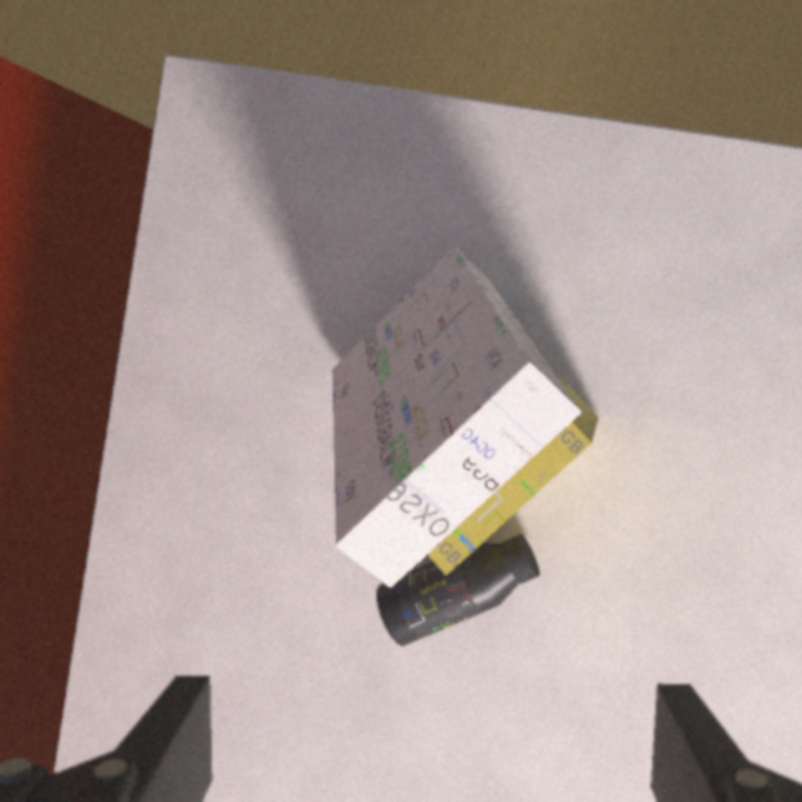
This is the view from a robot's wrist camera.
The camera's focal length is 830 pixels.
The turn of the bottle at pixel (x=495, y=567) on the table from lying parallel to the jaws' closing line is 27°.
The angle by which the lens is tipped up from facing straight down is 15°.
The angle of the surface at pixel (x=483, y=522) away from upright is 90°.
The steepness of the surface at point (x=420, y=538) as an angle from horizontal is 27°.
